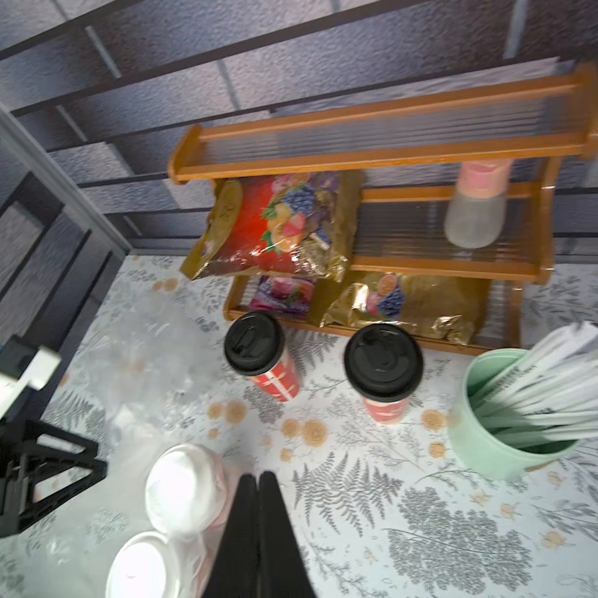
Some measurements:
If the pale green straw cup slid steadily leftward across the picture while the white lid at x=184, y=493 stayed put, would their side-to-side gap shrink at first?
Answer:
yes
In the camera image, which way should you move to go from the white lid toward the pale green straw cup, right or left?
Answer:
right
